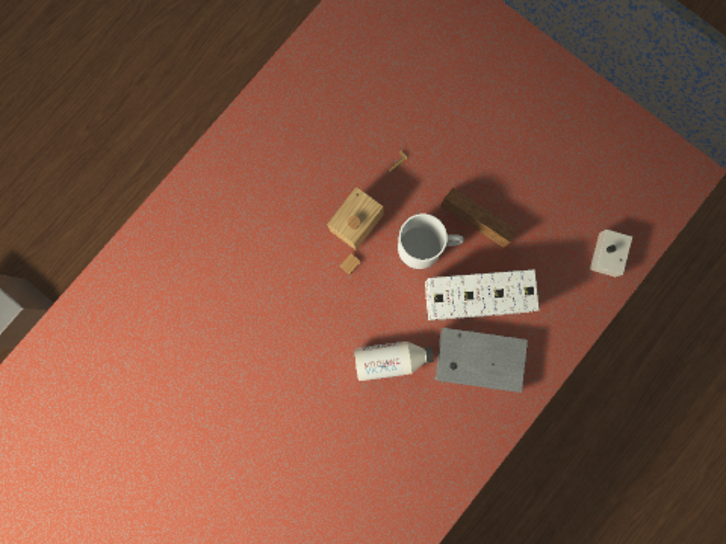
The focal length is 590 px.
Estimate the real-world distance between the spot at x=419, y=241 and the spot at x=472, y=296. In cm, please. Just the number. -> 17.6
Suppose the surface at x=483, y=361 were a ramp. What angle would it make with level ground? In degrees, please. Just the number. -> 1
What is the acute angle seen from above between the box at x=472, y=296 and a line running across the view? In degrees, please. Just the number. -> 4
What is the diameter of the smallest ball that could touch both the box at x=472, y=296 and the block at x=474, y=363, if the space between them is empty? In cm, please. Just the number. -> 1.7
